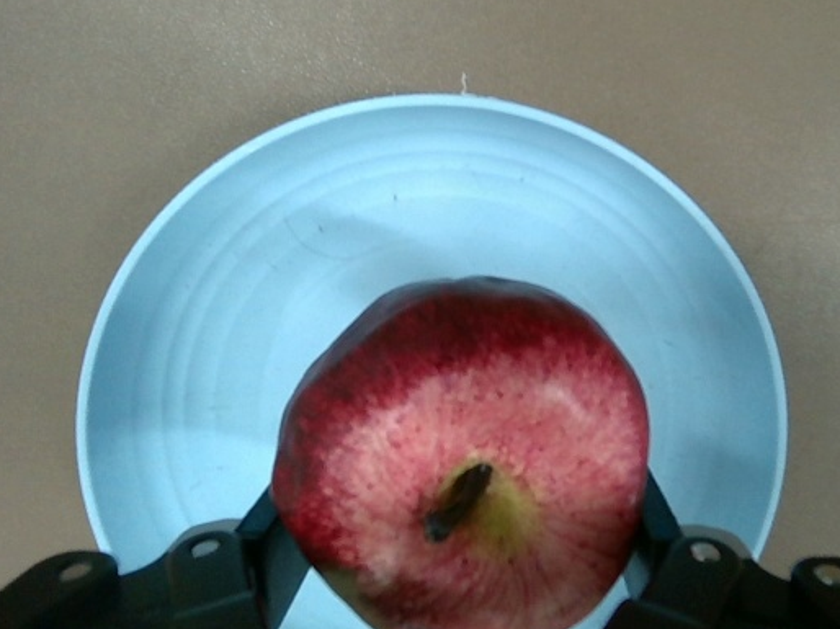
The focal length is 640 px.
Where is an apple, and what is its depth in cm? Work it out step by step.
Position in the image: (464, 495)
Edges: (341, 596), (603, 334)
Apparent size = √((603 − 341)² + (596 − 334)²) = 371 px
Actual size ≈ 6.6 cm
Distance = focal length × actual size / apparent size = 640 × 6.6 / 371 = 11.4 cm
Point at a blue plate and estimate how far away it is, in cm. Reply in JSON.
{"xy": [308, 257], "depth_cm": 18.4}
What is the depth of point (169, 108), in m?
0.18
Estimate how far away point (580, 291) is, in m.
0.19
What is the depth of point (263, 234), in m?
0.18
